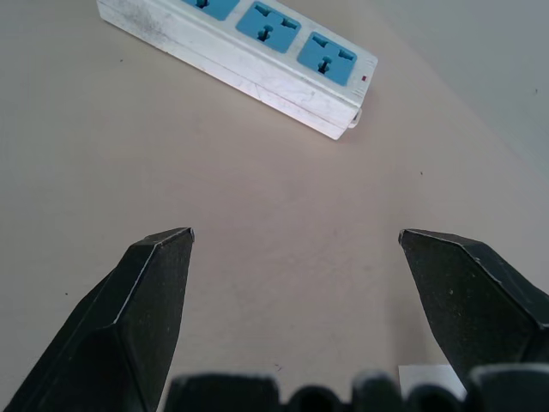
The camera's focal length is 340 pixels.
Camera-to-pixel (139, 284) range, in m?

Approximately 0.066m.

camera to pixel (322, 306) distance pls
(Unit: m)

Approximately 0.194m.

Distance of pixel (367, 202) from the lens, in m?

Approximately 0.236m.

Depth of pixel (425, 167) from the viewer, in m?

Approximately 0.268m.

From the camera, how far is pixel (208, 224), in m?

Approximately 0.193m.

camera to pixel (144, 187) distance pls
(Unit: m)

Approximately 0.189m.

